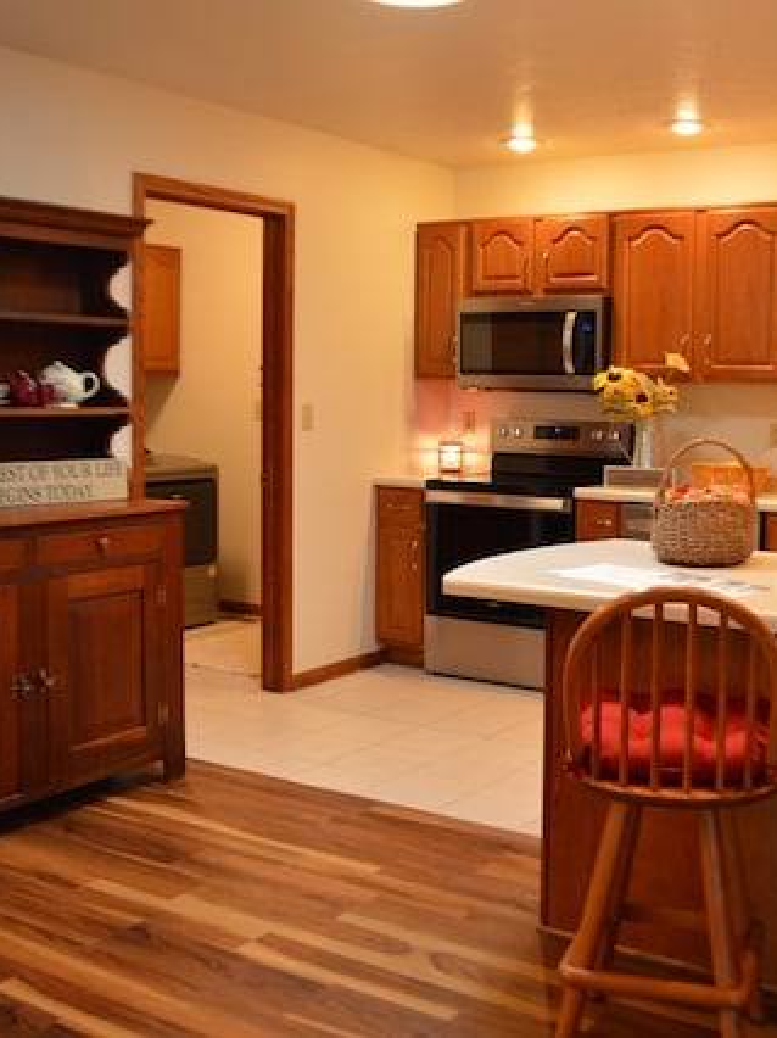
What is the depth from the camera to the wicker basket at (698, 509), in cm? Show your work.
Opposite edges: (705, 437), (704, 567)
True size across the view ≈ 29.7 cm
Size in pixels = √((705 − 704)² + (567 − 437)²) = 130 px
Focal length ≈ 1240 px
Depth = focal length × true size / size in pixels = 1240 × 29.7 / 130 = 283.3 cm
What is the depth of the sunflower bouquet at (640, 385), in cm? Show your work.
Opposite edges: (593, 391), (691, 369)
True size across the view ≈ 28.5 cm
Size in pixels = √((691 − 593)² + (391 − 369)²) = 100 px
Depth = focal length × true size / size in pixels = 1240 × 28.5 / 100 = 353.4 cm
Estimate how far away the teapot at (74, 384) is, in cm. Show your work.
Opposite edges: (39, 382), (102, 382)
True size across the view ≈ 20.0 cm
Size in pixels = 102 − 39 = 63 px
Depth = focal length × true size / size in pixels = 1240 × 20.0 / 63 = 393.7 cm
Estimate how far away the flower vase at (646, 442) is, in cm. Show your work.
Opposite edges: (650, 416), (646, 469)
True size across the view ≈ 23.2 cm
Size in pixels = √((650 − 646)² + (469 − 416)²) = 53 px
Depth = focal length × true size / size in pixels = 1240 × 23.2 / 53 = 542.8 cm
